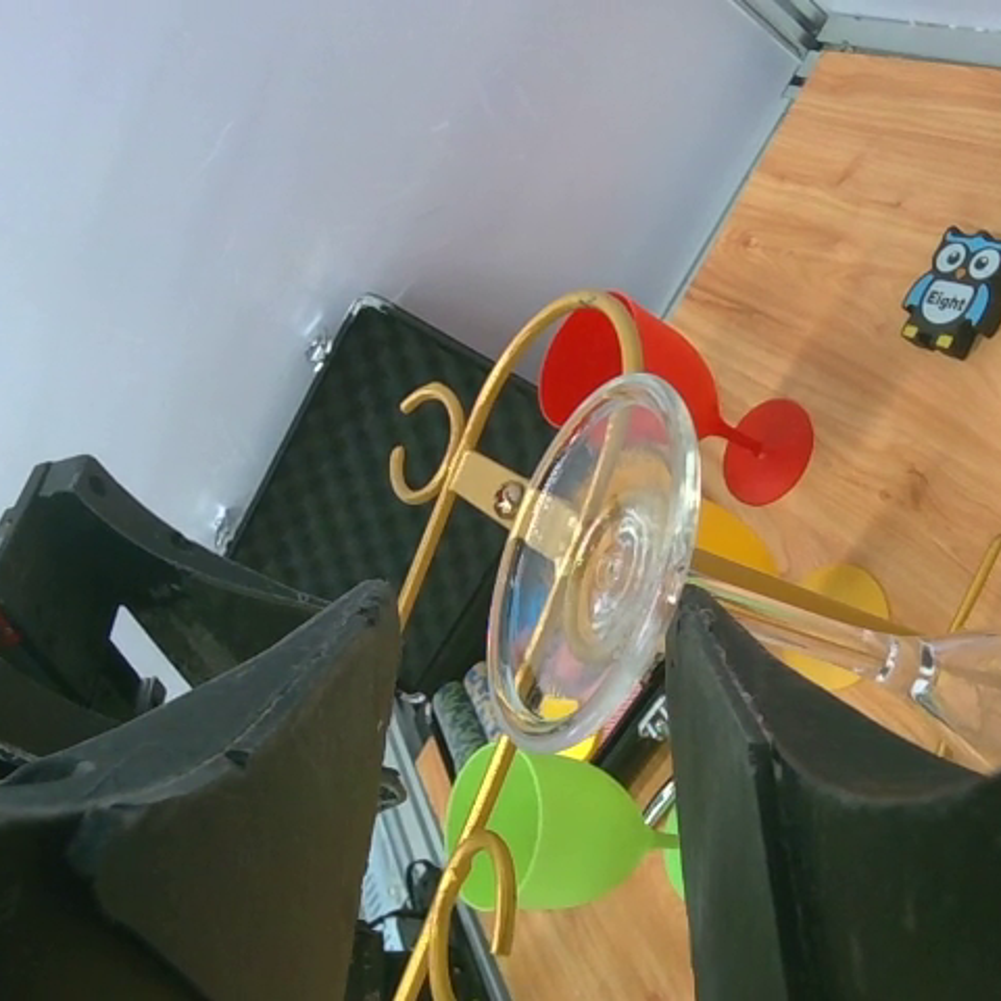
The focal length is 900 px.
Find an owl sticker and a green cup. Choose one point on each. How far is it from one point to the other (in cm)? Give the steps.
Owl sticker: pixel (954, 303), depth ≈ 50.1 cm
Green cup: pixel (568, 822), depth ≈ 44.0 cm
Difference across the image ≈ 34.6 cm
Depth difference = 50.1 - 44.0 = 6.1 cm
Straight-line distance = √(difference across the image² + depth difference²) = √(34.6² + 6.1²) = 35.1 cm
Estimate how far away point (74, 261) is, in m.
0.620
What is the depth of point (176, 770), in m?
0.074
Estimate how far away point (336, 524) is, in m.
0.744
